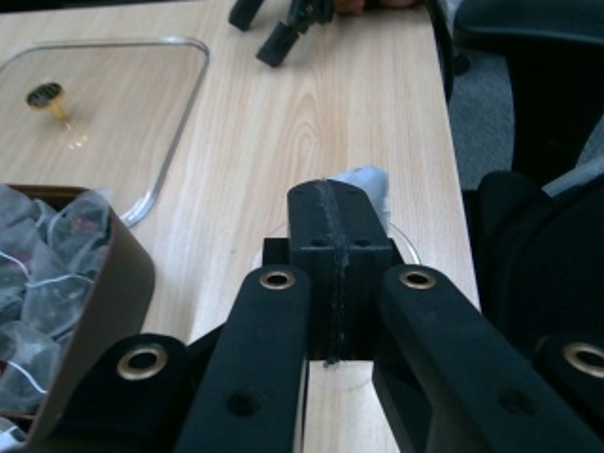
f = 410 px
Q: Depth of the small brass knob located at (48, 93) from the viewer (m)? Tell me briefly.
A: I'd estimate 0.361 m.
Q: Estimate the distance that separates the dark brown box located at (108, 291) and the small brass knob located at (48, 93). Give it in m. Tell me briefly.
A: It comes to 0.241 m.
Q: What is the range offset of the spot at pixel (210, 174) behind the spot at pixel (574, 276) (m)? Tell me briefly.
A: The spot at pixel (210, 174) is farther by 0.080 m.
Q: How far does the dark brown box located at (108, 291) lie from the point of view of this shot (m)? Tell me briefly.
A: Maybe 0.221 m.
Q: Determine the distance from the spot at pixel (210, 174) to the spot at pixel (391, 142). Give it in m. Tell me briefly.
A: roughly 0.147 m
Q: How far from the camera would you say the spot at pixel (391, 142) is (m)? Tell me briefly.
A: It's 0.326 m away.
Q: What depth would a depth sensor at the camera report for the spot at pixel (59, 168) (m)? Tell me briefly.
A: That's 0.353 m.
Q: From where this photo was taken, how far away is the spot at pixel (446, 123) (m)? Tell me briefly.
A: I'd estimate 0.331 m.
